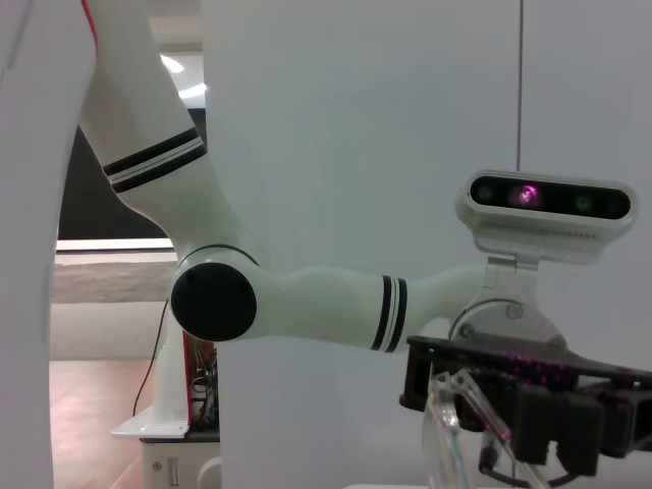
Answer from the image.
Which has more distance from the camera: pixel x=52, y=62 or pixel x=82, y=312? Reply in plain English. Pixel x=82, y=312 is further away.
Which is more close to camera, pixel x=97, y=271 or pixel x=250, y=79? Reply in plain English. Pixel x=250, y=79 is in front.
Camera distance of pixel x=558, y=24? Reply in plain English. Estimated at 671 mm.
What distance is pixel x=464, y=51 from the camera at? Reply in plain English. The depth is 678 mm.
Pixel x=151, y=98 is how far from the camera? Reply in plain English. Looks like 392 mm.
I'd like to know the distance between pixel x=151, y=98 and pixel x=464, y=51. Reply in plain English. The distance is about 404 mm.
